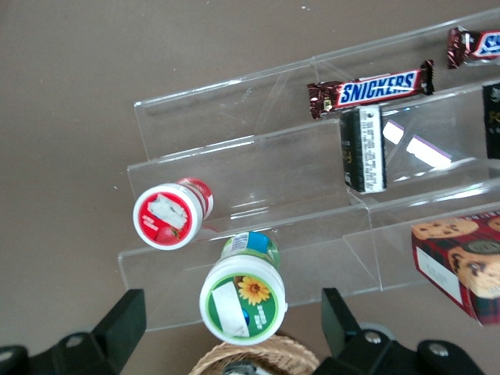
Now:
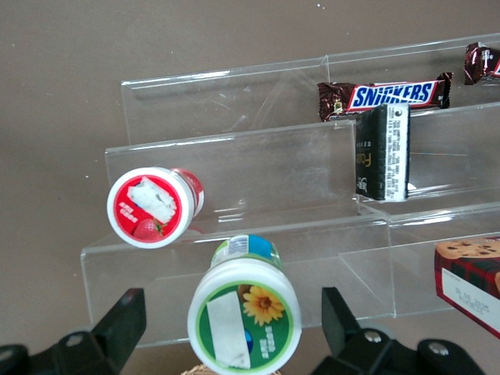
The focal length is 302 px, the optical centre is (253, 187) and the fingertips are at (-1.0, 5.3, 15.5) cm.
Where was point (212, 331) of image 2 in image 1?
[218, 311]
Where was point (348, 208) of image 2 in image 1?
[341, 197]
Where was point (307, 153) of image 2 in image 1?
[299, 153]
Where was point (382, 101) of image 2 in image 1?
[367, 94]
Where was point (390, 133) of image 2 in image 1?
[364, 134]
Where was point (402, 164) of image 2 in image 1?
[378, 159]
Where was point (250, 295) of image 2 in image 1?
[243, 283]
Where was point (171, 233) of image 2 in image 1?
[185, 236]
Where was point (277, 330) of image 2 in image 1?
[266, 307]
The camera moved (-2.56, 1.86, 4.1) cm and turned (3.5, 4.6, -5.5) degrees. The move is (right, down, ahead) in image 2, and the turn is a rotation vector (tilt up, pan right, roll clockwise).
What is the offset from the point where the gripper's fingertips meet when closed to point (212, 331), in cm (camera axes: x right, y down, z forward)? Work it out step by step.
Match in image 1: (218, 311)
Lens distortion: small
Corrected for the turn = (218, 311) rotated by (-3.5, -4.6, 5.5) degrees = (179, 330)
Disparity in x = 179 − 212 = -33 px
Pixels from centre = 179 − 253 = -74 px
Depth = (focal length × move right − pixels from centre × move ahead) / disparity = (302 × (-2.56) − (-74) × 4.1) / (-33) = (-773.12 − (-303.4)) / (-33) = -469.72 / (-33) = 14.2 cm
Right of the camera = (x − centre x) × depth / focal length = (212 − 253) × 14.2 / 302 = -1.9 cm
Down from the camera = (y − centre y) × depth / focal length = (331 − 187) × 14.2 / 302 = 6.8 cm
From the fingertips = (right, down, depth) − fingertips = (-1.9, 6.8, 14.2) − (-1.0, 5.3, 15.5) = (-0.9, 1.5, -1.3) cm
Would the fingertips close on that exact spot? maybe
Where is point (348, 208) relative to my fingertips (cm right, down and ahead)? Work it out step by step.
Match in image 1: (341, 197)
Lens distortion: small
Corrected for the turn = (341, 197) rotated by (-3.5, -4.6, 5.5) degrees = (313, 222)
Disparity in x = 313 − 348 = -35 px
Pixels from centre = 313 − 253 = 60 px
Depth = (focal length × move right − pixels from centre × move ahead) / disparity = (302 × (-2.56) − 60 × 4.1) / (-35) = (-773.12 − 246) / (-35) = -1019.12 / (-35) = 29.1 cm
Right of the camera = (x − centre x) × depth / focal length = (348 − 253) × 29.1 / 302 = 9.2 cm
Down from the camera = (y − centre y) × depth / focal length = (208 − 187) × 29.1 / 302 = 2.0 cm
From the fingertips = (right, down, depth) − fingertips = (9.2, 2.0, 29.1) − (-1.0, 5.3, 15.5) = (10.2, -3.3, 13.6) cm
Would the fingertips close on that exact spot? no
